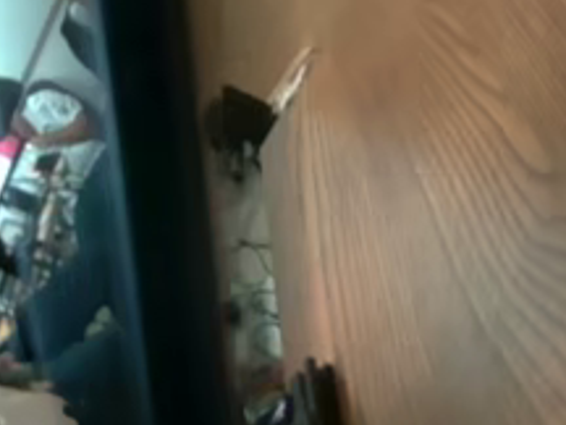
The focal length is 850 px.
**Which is farther out, pixel <336, 32> or pixel <315, 421>?**
pixel <336, 32>

**How far away from the viewer does pixel <184, 80> sit? No need to be exact.**
approximately 79 millimeters

**Is the camera more than 220 millimeters away from pixel <470, 98>?**
yes

**Need depth of pixel <368, 255> from the camera. No need to be exact.**
approximately 573 millimeters

**Guess how far pixel <425, 14> is from the lens. No need to be exact.**
approximately 651 millimeters

